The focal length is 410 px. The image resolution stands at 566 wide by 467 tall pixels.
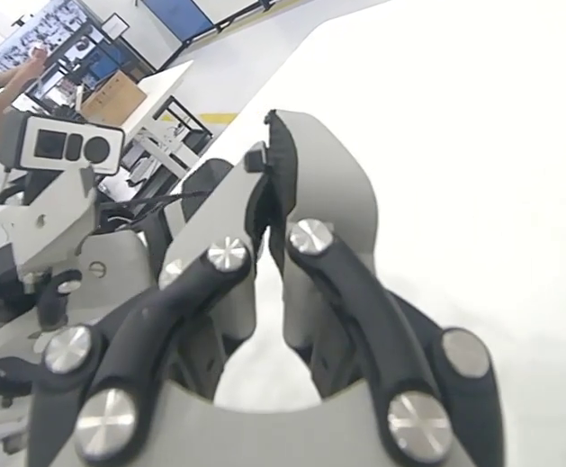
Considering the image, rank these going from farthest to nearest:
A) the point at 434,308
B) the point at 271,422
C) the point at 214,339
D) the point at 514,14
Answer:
the point at 514,14 > the point at 434,308 > the point at 214,339 > the point at 271,422

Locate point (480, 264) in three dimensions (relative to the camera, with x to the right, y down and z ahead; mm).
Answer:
(118, 17, 245)

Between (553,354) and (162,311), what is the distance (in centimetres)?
19.5

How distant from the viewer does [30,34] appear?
3450mm

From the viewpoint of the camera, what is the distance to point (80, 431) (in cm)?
6.5

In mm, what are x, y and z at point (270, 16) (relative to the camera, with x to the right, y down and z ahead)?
(-116, -1935, 3253)

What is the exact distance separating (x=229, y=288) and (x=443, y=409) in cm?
4.3

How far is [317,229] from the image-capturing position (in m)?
0.090

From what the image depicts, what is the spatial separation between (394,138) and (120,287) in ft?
0.853

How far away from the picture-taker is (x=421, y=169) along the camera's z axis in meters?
0.315

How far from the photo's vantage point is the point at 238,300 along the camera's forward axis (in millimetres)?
90

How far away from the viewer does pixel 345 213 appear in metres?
0.098

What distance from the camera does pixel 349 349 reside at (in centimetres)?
8.2

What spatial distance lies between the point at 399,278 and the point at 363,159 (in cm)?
13.6

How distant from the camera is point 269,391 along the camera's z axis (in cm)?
30.6

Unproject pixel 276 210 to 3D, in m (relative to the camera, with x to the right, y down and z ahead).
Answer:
(-0.002, -0.008, 0.113)

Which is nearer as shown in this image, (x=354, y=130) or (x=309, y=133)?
(x=309, y=133)

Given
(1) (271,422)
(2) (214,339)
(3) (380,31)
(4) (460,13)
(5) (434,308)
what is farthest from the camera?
(3) (380,31)

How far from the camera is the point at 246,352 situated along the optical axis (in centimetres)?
34.1

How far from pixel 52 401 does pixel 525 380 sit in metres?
0.204

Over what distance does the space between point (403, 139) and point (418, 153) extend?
0.028m

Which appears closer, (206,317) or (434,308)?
(206,317)

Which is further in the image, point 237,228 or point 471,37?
point 471,37
